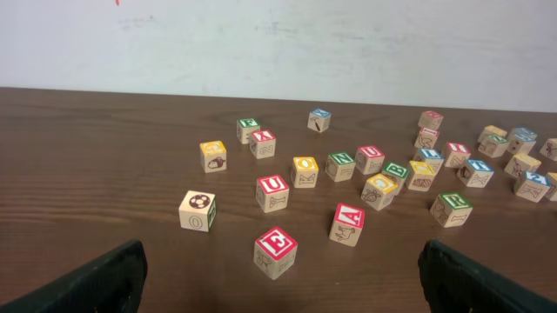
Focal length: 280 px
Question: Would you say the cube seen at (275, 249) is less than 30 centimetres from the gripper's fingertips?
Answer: Yes.

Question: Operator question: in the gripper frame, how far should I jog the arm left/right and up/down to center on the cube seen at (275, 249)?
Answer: 0.4 centimetres left, 11.7 centimetres down.

